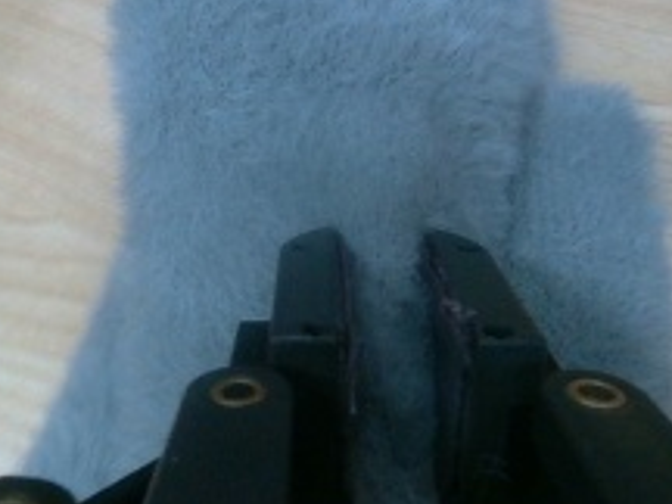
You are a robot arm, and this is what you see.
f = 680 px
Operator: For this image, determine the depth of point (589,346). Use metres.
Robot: Point (589,346) sits about 0.136 metres away.
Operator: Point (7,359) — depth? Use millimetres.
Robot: Maybe 167 millimetres.
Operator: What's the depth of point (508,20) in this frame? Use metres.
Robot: It's roughly 0.167 metres from the lens.
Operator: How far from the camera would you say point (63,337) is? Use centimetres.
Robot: It's 16.8 centimetres away.
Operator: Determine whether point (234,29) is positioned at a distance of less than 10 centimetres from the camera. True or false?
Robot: false
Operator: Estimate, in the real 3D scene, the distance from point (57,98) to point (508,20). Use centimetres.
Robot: Looks like 12.6 centimetres.
